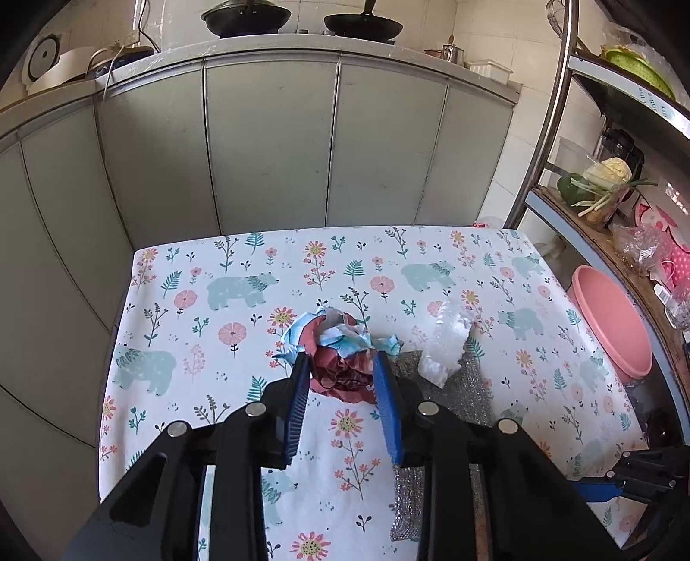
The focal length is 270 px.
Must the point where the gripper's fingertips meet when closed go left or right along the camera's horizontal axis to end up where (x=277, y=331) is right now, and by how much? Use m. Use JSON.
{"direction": "left", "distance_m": 0.050}

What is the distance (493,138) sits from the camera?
2.796 feet

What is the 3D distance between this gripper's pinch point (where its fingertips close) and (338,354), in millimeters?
5

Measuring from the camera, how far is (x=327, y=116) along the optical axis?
0.691 meters

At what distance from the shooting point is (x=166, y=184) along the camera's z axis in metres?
0.674

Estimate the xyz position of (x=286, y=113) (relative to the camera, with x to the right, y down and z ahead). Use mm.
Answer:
(-167, -537, 648)

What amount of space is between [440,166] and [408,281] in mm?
895

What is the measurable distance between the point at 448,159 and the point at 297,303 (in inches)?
38.77

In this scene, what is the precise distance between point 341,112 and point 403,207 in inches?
18.78

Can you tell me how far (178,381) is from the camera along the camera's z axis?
156 millimetres

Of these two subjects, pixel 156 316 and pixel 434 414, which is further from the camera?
pixel 156 316

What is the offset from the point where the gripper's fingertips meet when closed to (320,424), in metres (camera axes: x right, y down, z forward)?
(-0.014, 0.048, 0.022)

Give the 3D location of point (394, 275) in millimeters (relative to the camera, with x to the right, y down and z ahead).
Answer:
(50, -17, 253)

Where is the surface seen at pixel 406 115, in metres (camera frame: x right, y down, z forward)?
(0.214, -0.603, 0.737)

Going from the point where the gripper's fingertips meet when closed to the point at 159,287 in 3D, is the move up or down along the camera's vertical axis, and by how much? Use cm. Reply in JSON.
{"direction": "up", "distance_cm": 4.1}

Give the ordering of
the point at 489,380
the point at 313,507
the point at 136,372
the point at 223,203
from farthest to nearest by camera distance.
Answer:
the point at 223,203, the point at 489,380, the point at 136,372, the point at 313,507

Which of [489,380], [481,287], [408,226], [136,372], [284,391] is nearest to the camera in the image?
[284,391]

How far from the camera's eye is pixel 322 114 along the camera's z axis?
68.0 cm

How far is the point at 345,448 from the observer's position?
0.469 ft

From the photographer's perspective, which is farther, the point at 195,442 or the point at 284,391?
the point at 284,391

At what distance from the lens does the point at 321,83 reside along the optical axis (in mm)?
601

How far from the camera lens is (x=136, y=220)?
70.9cm

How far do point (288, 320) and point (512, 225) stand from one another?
65.1 centimetres

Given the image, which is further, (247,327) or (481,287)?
(481,287)

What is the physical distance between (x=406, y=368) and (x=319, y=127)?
78.6 centimetres

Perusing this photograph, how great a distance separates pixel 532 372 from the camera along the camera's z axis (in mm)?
191

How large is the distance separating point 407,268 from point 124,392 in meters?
0.276
